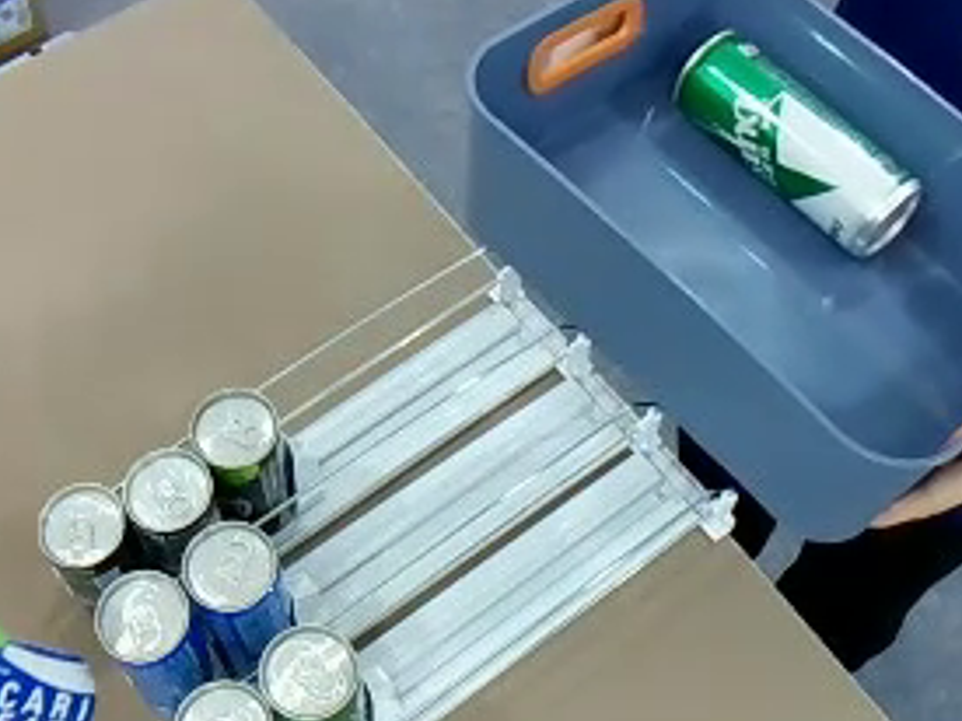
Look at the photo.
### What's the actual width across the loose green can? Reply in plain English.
Looks like 0.052 m.

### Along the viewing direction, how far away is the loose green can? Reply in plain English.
Around 0.657 m.

